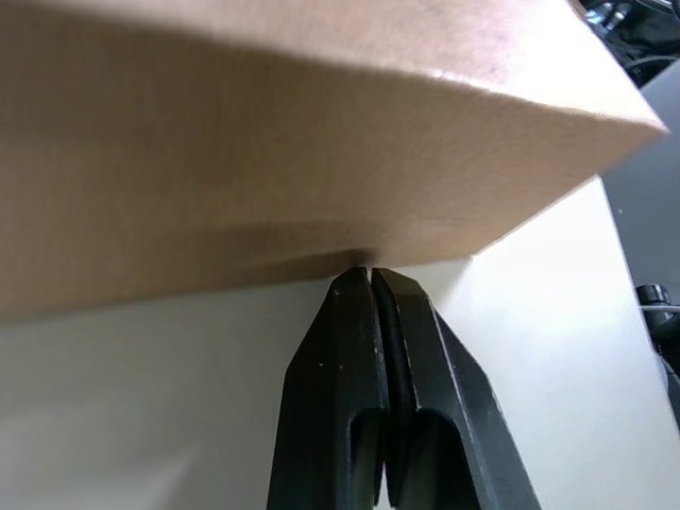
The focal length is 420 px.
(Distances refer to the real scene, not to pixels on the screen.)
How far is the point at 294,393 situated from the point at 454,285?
0.08 metres

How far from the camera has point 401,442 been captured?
0.06 metres

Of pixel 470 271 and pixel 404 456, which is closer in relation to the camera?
pixel 404 456

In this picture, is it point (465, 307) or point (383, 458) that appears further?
point (465, 307)

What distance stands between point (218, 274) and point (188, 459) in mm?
36

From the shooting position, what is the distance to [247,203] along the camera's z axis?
0.06m

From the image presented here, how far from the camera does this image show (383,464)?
6.4 cm

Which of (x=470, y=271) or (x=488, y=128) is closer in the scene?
(x=488, y=128)

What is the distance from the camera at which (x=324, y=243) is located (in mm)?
82

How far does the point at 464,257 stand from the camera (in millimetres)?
136

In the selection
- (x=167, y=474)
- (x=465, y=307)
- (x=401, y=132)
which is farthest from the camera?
(x=465, y=307)

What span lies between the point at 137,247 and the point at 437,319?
0.05m

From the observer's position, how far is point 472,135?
0.06 metres

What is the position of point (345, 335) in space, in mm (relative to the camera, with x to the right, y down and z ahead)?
(1, 12, 66)

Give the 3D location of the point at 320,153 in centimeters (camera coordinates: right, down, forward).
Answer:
(-0.3, -1.4, 5.6)

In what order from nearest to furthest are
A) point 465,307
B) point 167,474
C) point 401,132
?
point 401,132 < point 167,474 < point 465,307

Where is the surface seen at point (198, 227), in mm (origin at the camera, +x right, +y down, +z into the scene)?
(-21, -4, 63)

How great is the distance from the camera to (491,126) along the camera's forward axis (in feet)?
0.20

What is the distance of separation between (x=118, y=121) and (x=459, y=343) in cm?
6.0

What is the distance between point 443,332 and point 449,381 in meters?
0.01

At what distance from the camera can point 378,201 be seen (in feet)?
0.24

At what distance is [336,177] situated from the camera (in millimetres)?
62
